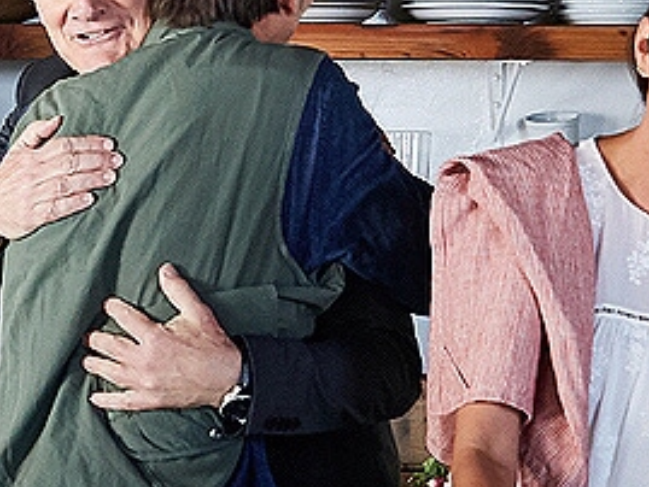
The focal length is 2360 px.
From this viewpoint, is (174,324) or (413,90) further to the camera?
(413,90)

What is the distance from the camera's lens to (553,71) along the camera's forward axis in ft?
14.9

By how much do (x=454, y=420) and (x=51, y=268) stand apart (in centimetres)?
45

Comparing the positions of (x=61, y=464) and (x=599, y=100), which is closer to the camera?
(x=61, y=464)

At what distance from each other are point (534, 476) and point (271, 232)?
373 millimetres

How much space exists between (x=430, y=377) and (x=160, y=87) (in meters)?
0.42

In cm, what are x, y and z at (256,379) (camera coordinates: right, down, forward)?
(-7, 14, 238)

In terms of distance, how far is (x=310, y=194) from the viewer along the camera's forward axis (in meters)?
2.42

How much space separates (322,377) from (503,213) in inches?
9.8

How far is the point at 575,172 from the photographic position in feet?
8.14

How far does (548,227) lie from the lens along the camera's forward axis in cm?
244

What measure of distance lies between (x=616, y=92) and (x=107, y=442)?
2376 millimetres

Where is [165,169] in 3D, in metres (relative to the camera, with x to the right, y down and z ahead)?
(-0.16, -0.07, 2.35)

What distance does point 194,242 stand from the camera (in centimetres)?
239

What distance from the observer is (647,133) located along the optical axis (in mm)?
2486

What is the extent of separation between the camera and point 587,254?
8.04 ft

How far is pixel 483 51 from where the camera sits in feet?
13.7

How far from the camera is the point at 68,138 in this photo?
7.81 feet

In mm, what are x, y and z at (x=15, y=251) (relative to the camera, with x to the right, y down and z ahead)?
(-316, 8, 2407)

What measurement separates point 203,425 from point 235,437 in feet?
0.12
